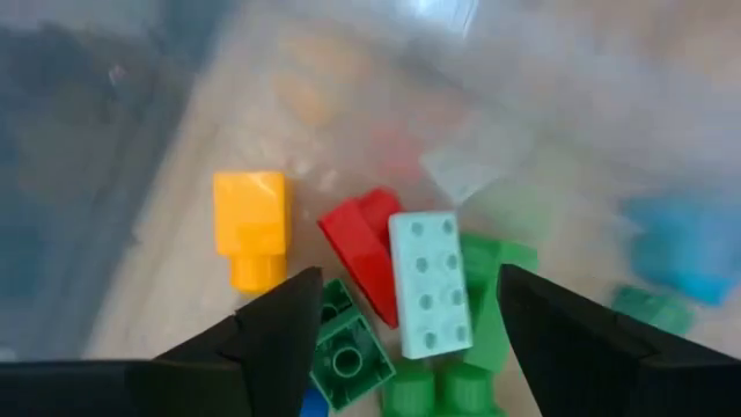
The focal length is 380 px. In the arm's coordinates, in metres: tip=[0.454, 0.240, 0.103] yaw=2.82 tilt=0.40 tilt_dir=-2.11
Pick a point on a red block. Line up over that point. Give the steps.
Red block: at (360, 236)
Going straight down, the gripper lands at: (383, 258)
Gap right in the picture ≈ -0.011 m
Gap up in the picture ≈ 0.010 m
Picture right, in the arm's axes = (cos(yaw), sin(yaw)) = (cos(2.82), sin(2.82)) = (-0.949, 0.316)
Picture up, in the arm's axes = (-sin(yaw), cos(yaw)) = (-0.316, -0.949)
Move = gap right · picture right + gap up · picture up = -0.011 · (-0.949, 0.316) + 0.010 · (-0.316, -0.949) = (0.007, -0.013) m
New position = tip + move = (0.454, 0.240) + (0.007, -0.013) = (0.461, 0.227) m
Distance to move = √(0.007² + (-0.013)²) = 0.015 m
Lined up before the move (within 0.02 m)? 0.015 < 0.02, so yes
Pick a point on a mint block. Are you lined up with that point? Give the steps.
Mint block: at (428, 284)
Going straight down, the gripper lands at: (383, 258)
Gap right in the picture ≈ 0.020 m
Gap up in the picture ≈ -0.011 m
Picture right, in the arm's axes = (cos(yaw), sin(yaw)) = (cos(2.82), sin(2.82)) = (-0.949, 0.316)
Picture up, in the arm's axes = (-sin(yaw), cos(yaw)) = (-0.316, -0.949)
Move = gap right · picture right + gap up · picture up = 0.020 · (-0.949, 0.316) + (-0.011) · (-0.316, -0.949) = (-0.016, 0.017) m
New position = tip + move = (0.454, 0.240) + (-0.016, 0.017) = (0.438, 0.257) m
Distance to move = √((-0.016)² + 0.017²) = 0.023 m
Lined up (within 0.02 m)? 0.023 ≥ 0.02, so no
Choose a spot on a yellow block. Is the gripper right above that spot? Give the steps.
Yellow block: at (249, 226)
Going straight down, the gripper lands at: (383, 258)
Gap right in the picture ≈ -0.061 m
Gap up in the picture ≈ 0.016 m
Picture right, in the arm's axes = (cos(yaw), sin(yaw)) = (cos(2.82), sin(2.82)) = (-0.949, 0.316)
Picture up, in the arm's axes = (-sin(yaw), cos(yaw)) = (-0.316, -0.949)
Move = gap right · picture right + gap up · picture up = -0.061 · (-0.949, 0.316) + 0.016 · (-0.316, -0.949) = (0.053, -0.034) m
New position = tip + move = (0.454, 0.240) + (0.053, -0.034) = (0.507, 0.206) m
Distance to move = √(0.053² + (-0.034)²) = 0.063 m
Lined up (within 0.02 m)? 0.063 ≥ 0.02, so no
